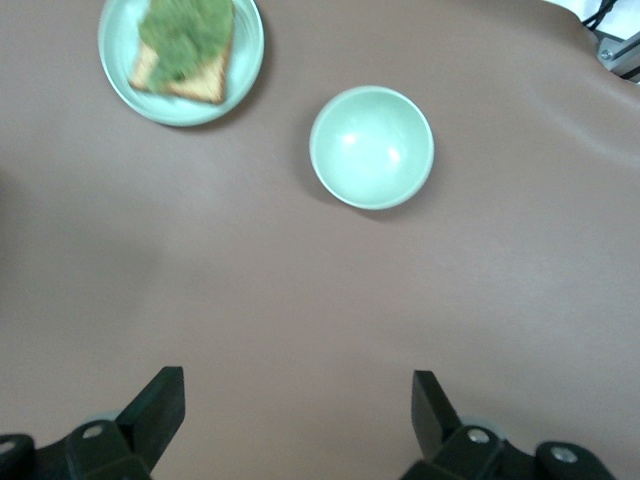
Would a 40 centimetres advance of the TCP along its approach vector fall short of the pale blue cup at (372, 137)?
nope

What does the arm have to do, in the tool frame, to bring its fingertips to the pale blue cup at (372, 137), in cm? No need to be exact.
You'd move 7 centimetres to the right, 16 centimetres up and 32 centimetres forward.

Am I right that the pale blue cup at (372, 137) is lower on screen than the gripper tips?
Nope.

